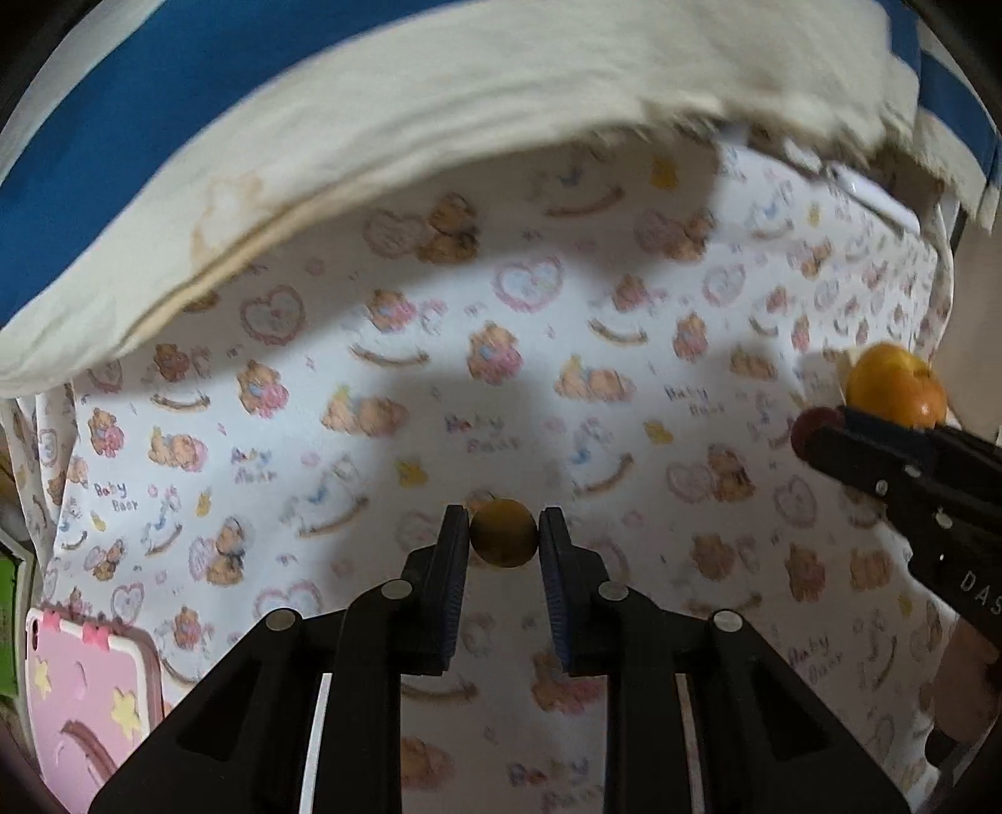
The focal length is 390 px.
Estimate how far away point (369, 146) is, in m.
0.077
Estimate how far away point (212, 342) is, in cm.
15.9
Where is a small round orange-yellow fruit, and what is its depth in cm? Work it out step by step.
Pixel: (505, 540)
Opposite edges: (503, 498), (503, 568)
Apparent size = 568 - 498 = 70 px
Actual size ≈ 2.2 cm
Depth = focal length · actual size / apparent size = 390 · 2.2 / 70 = 12.3 cm
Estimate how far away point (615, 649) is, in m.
0.065
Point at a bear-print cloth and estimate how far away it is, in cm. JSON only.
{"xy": [376, 351], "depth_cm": 19.2}
